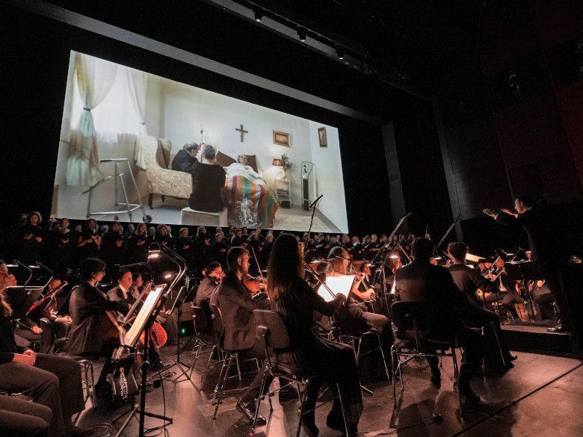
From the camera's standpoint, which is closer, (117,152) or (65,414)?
(65,414)

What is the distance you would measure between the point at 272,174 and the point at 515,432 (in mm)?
9313

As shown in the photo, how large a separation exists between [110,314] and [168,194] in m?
5.68

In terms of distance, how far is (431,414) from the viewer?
2.59 meters

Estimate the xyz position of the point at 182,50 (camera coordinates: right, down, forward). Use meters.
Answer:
(-3.07, -4.73, 9.38)

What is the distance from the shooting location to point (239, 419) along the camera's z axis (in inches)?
111

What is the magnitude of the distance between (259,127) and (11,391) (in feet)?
31.6

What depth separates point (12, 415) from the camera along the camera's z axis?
166 centimetres

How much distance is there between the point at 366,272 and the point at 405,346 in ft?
8.10

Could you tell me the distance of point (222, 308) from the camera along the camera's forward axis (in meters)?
3.26

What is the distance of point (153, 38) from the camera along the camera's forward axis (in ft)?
29.0

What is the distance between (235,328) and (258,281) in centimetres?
159

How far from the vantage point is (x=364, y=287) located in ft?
16.9

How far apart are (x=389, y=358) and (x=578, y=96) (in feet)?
34.4

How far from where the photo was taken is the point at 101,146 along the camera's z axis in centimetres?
792

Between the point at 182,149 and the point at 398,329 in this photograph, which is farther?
the point at 182,149

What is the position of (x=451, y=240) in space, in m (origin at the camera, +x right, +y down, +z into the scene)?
(6.24, 0.88, 12.63)

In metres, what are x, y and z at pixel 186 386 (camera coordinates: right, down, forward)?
(-1.22, 1.96, 3.90)

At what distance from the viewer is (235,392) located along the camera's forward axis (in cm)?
356

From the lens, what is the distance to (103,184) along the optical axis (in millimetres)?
7752

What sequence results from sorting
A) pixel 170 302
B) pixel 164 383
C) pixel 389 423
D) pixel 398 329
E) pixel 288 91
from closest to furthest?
pixel 389 423
pixel 398 329
pixel 164 383
pixel 170 302
pixel 288 91

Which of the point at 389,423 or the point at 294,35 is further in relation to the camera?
the point at 294,35

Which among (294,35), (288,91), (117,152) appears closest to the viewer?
(117,152)
